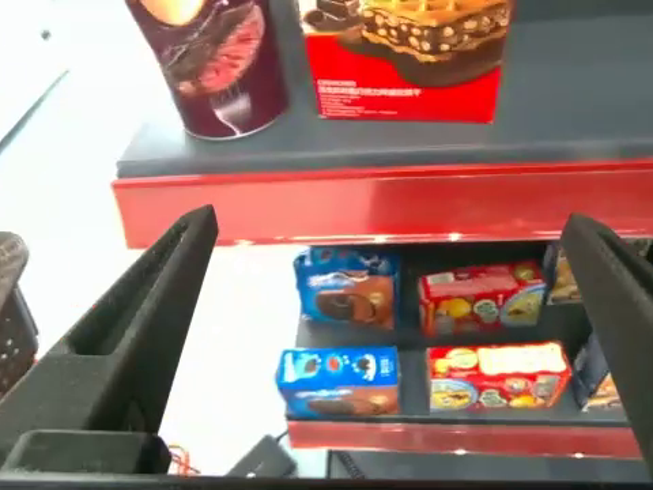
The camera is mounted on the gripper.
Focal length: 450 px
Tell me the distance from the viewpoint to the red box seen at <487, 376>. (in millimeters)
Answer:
I'd estimate 452 millimeters.
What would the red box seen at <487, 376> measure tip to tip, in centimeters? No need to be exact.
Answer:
It's about 14 centimeters long.
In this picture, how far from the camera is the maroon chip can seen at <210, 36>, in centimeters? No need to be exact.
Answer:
The camera is 20 centimeters from the maroon chip can seen at <210, 36>.
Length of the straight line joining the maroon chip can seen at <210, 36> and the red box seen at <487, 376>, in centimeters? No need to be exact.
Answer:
Around 39 centimeters, point to point.
